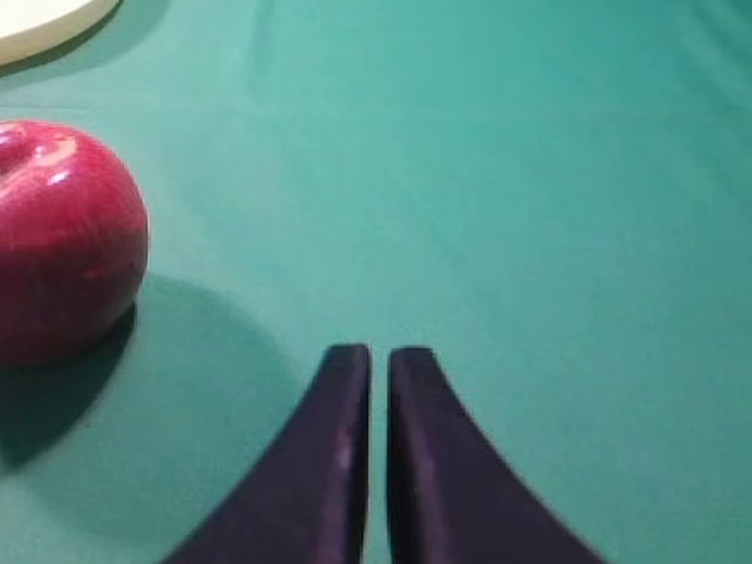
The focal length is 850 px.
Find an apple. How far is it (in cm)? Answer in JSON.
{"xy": [11, 238], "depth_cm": 24.3}
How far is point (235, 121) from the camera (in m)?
0.395
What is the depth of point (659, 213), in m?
0.338
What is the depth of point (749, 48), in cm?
43.3
